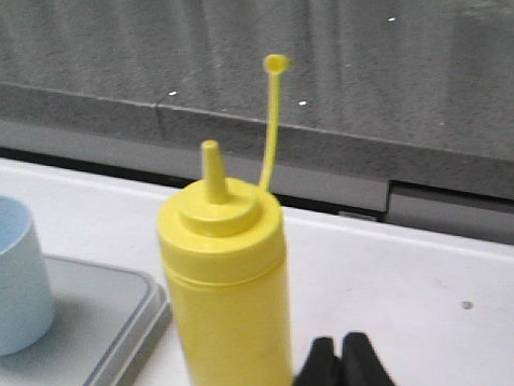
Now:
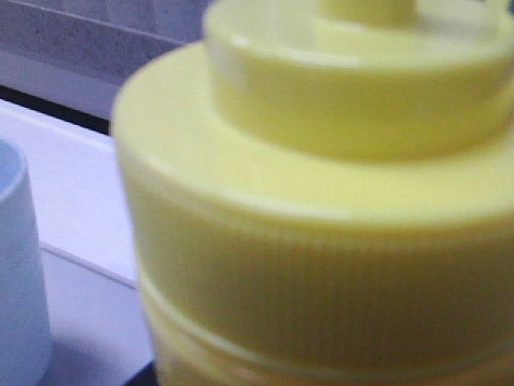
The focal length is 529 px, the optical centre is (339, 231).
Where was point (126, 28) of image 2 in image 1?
[23, 86]
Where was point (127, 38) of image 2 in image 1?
[25, 93]
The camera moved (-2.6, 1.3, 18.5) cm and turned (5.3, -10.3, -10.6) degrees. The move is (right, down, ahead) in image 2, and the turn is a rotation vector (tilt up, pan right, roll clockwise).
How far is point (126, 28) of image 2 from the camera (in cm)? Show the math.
Match in image 1: (23, 86)
Lens distortion: small
With the camera's turn undone = (23, 86) rotated by (-5.3, 10.3, 10.6) degrees = (169, 105)
Parallax in y = 105 - 28 = 77 px
Pixels from centre = 105 - 231 = -126 px
Depth = (focal length * move down - pixels from centre * move ahead) / parallax = (529 * 1.3 - (-126) * 18.5) / 77 = (687.7 - (-2331)) / 77 = 3018.7 / 77 = 39.2 cm
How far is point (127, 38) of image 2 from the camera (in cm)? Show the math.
Match in image 1: (25, 93)
Lens distortion: small
With the camera's turn undone = (25, 93) rotated by (-5.3, 10.3, 10.6) degrees = (170, 111)
Parallax in y = 111 - 38 = 73 px
Pixels from centre = 111 - 231 = -120 px
Depth = (focal length * move down - pixels from centre * move ahead) / parallax = (529 * 1.3 - (-120) * 18.5) / 73 = (687.7 - (-2220)) / 73 = 2907.7 / 73 = 39.8 cm
